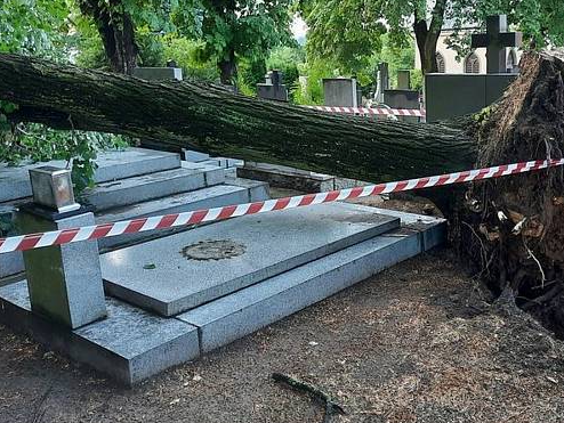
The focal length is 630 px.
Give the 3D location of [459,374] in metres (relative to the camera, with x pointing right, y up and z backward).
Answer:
(0.99, -0.91, -3.47)

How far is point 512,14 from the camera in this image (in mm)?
15697

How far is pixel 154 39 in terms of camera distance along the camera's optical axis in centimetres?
1475

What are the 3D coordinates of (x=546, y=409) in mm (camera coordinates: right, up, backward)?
(1321, -993, -3092)

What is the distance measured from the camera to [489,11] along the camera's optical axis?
15454 mm

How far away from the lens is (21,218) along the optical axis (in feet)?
13.4

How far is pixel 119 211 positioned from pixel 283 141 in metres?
2.18

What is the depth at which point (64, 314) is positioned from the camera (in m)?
4.03

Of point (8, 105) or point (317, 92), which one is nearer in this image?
point (8, 105)

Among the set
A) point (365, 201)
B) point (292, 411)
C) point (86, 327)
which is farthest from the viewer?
point (365, 201)

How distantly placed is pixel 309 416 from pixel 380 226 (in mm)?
2437

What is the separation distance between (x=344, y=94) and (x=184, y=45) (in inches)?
494

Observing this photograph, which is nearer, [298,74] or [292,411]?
[292,411]

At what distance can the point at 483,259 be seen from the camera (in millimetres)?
4787

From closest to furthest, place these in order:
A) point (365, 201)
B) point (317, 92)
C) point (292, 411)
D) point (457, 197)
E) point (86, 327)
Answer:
point (292, 411), point (86, 327), point (457, 197), point (365, 201), point (317, 92)

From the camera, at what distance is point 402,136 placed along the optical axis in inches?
203

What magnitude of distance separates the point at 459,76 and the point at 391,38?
1162 cm

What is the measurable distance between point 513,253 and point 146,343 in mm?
2699

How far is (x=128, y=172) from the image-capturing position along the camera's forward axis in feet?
23.5

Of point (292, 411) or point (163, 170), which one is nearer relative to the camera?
point (292, 411)

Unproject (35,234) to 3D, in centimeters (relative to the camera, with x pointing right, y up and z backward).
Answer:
(-141, -13, -382)

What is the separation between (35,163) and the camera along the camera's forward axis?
749 cm

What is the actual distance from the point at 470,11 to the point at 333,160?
13138mm
